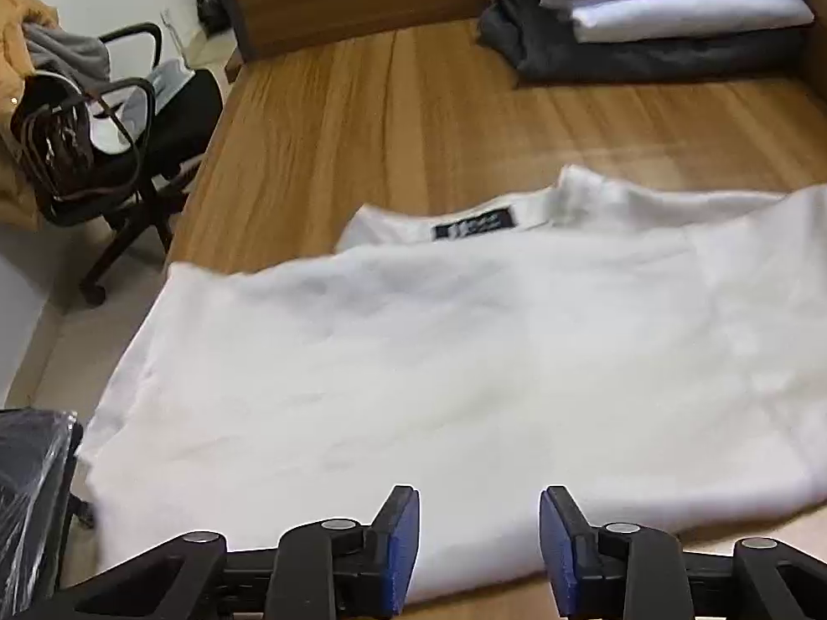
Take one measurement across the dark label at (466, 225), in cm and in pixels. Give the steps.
Actual size ≈ 5.5 cm
Edge pixels: (434, 233), (511, 216)
Apparent size = √((511 − 434)² + (233 − 216)²) = 79 px
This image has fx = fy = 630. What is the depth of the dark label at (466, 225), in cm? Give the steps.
Depth = focal length × actual size ÷ apparent size = 630 × 5.5 ÷ 79 = 43.9 cm
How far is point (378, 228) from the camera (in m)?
0.400
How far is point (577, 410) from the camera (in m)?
0.317
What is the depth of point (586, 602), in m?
0.097
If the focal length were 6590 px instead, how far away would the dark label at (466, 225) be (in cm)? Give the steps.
Depth = focal length × actual size ÷ apparent size = 6590 × 5.5 ÷ 79 = 458.8 cm
